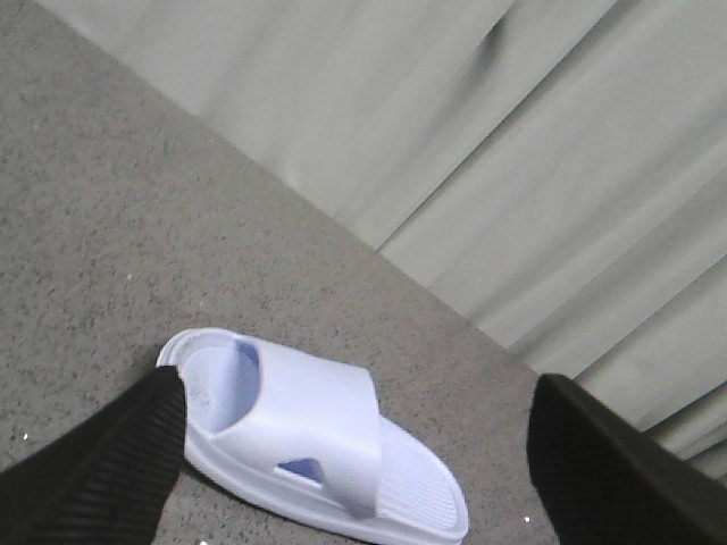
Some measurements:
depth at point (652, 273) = 30 in
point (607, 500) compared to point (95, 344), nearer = Point (607, 500)
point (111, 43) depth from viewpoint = 21 in
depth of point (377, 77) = 23 in
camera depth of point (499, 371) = 28 in
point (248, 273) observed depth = 18 in
